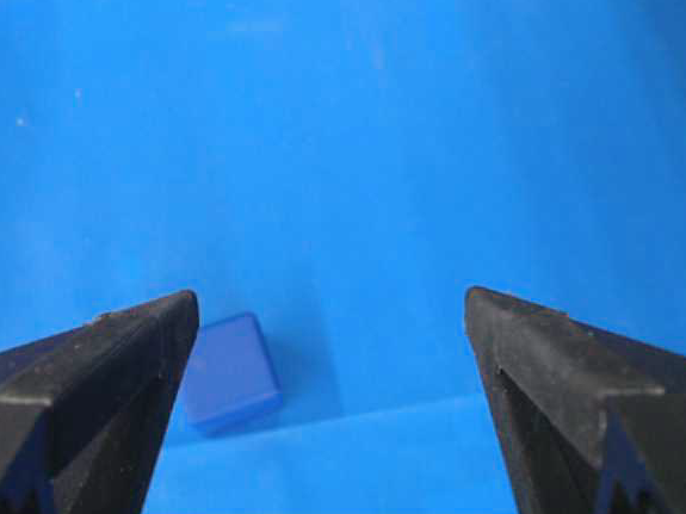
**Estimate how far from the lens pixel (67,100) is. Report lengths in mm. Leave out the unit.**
407

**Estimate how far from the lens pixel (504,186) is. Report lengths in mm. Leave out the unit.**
407

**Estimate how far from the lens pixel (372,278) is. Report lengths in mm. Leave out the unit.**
387

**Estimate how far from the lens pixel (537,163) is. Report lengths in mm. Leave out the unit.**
412

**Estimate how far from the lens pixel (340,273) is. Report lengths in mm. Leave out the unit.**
386

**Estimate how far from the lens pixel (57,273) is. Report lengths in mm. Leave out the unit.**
377

